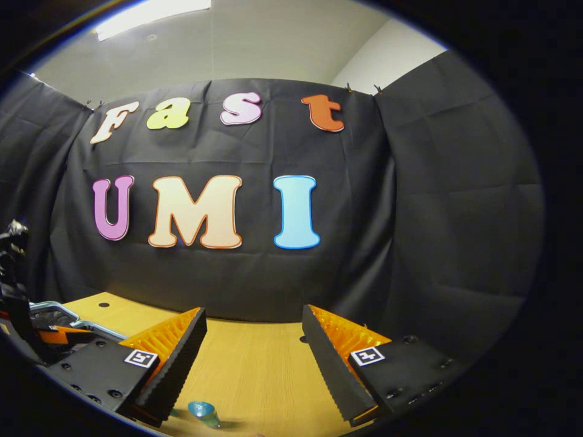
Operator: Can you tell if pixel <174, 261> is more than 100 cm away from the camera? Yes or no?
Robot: No.
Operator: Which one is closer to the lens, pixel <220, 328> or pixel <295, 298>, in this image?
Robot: pixel <220, 328>
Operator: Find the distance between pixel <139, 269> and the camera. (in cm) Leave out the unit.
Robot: 58
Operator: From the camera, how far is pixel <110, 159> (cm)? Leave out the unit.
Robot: 59
